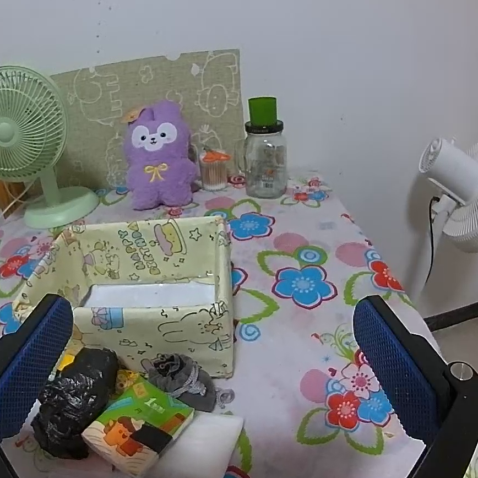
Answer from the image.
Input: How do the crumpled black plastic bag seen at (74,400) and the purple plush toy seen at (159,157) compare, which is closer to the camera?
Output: That's the crumpled black plastic bag.
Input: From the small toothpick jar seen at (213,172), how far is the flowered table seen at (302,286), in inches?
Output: roughly 13.5 in
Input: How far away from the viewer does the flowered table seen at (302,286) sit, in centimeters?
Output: Estimated at 40.1 cm.
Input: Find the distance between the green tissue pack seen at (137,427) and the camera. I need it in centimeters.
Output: 19.9 cm from the camera.
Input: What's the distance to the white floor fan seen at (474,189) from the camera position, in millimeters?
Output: About 579 mm.
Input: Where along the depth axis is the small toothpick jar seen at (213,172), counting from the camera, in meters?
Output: Estimated at 0.683 m.
